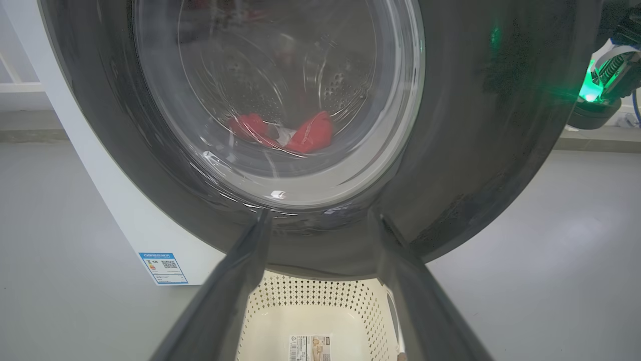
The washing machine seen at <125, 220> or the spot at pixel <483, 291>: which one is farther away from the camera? the spot at pixel <483, 291>
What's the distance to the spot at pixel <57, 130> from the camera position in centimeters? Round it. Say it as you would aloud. ninety-seven centimetres
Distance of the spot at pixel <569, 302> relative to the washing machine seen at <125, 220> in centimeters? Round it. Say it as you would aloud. ninety-nine centimetres
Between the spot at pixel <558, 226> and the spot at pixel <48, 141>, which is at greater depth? the spot at pixel <48, 141>
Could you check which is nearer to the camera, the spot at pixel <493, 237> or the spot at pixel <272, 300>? the spot at pixel <272, 300>
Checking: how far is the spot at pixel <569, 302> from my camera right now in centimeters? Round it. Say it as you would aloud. fifty-six centimetres
